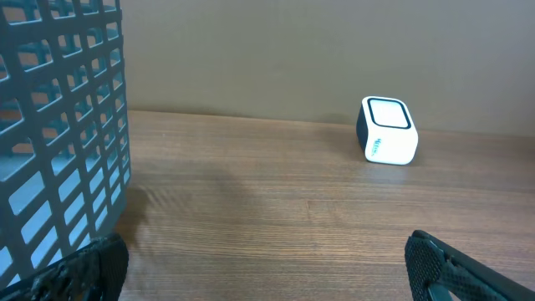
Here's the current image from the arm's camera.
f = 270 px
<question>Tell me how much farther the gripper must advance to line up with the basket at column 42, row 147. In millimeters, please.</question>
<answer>about 74 millimeters</answer>
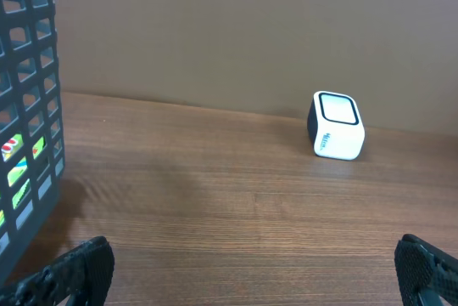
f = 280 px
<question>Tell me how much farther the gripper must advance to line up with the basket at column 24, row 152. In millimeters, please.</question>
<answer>about 134 millimeters</answer>
